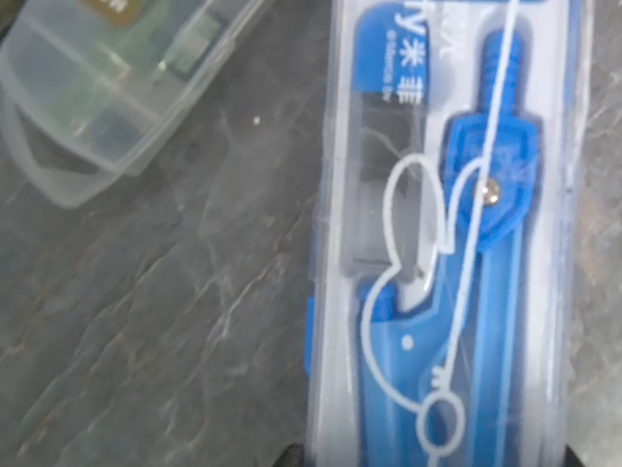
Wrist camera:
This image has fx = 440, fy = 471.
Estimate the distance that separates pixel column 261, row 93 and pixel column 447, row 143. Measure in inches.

They're about 2.4 inches apart.

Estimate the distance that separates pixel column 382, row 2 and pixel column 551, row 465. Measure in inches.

They're about 3.4 inches apart.

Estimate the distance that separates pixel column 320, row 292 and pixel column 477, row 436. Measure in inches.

They're about 1.5 inches apart.

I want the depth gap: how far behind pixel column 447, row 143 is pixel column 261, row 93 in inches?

1.8 inches, approximately.

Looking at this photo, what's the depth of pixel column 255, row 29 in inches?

Roughly 4.9 inches from the viewpoint.

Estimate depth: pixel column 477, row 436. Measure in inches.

3.0 inches from the camera.

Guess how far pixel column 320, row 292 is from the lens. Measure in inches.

The depth is 3.4 inches.

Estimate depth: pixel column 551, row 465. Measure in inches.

Approximately 2.9 inches.

